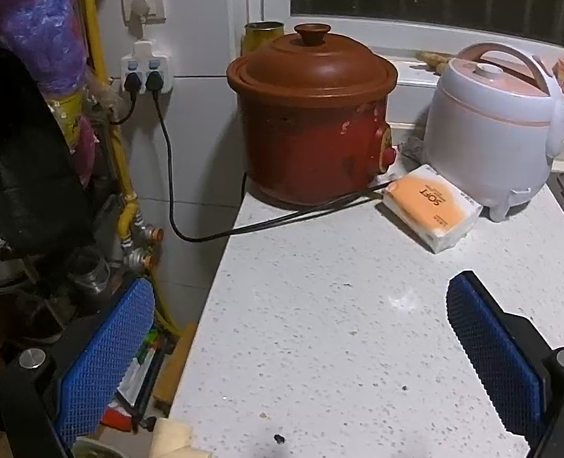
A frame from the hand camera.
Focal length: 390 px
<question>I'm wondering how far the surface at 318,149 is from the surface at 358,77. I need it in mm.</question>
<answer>Around 101 mm.</answer>
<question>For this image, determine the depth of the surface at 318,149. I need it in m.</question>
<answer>Around 0.468 m.</answer>
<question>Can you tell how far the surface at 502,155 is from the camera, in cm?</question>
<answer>Around 44.1 cm.</answer>
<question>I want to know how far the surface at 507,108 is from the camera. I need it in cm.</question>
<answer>Around 40.9 cm.</answer>
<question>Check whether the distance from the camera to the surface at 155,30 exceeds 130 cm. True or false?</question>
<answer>False.</answer>
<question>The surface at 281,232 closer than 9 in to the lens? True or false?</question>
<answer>False.</answer>
